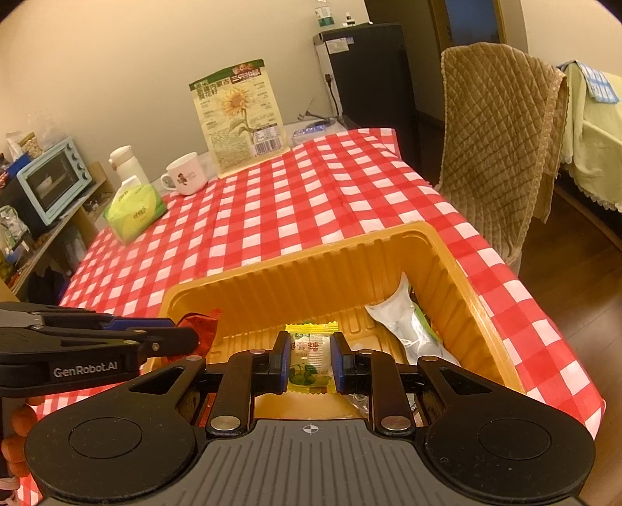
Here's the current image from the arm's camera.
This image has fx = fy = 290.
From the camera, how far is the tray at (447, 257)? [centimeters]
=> approx. 21.7 cm
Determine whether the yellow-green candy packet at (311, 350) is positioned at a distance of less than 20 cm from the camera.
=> yep
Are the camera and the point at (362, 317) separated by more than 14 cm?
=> yep
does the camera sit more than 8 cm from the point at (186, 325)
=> yep
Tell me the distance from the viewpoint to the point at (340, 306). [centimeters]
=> approx. 28.7 cm
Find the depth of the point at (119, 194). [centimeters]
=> approx. 55.2 cm
